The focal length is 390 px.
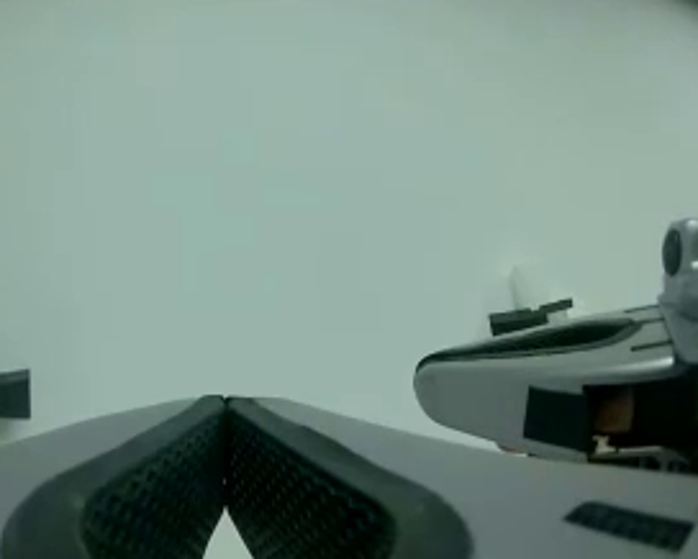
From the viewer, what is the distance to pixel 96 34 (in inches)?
28.14

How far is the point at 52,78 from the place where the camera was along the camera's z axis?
0.66 m

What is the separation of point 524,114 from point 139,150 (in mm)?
1053

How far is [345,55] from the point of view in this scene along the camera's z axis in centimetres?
92.4

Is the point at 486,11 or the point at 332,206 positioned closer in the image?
the point at 332,206

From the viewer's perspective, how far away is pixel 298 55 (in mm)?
883

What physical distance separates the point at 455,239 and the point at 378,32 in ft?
1.99

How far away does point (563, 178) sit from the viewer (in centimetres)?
108.4

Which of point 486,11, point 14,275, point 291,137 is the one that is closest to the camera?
point 14,275

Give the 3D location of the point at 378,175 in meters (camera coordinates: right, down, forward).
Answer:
(0.074, -0.235, 0.891)

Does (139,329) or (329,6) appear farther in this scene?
(329,6)

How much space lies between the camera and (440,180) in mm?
943

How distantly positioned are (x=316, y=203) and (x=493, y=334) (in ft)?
1.58

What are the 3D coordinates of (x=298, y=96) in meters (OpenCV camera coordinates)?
(-0.102, -0.437, 0.862)

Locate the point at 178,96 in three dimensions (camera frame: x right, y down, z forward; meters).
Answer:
(-0.378, -0.425, 0.766)

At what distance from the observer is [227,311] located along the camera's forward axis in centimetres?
74.1

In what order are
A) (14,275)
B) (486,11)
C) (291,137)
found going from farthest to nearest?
1. (486,11)
2. (291,137)
3. (14,275)

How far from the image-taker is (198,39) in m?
0.80

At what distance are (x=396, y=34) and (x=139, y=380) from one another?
3.586 ft

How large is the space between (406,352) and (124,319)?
57.8 cm

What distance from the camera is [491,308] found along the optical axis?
926 millimetres

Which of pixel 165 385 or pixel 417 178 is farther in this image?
pixel 417 178

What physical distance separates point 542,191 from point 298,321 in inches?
29.40
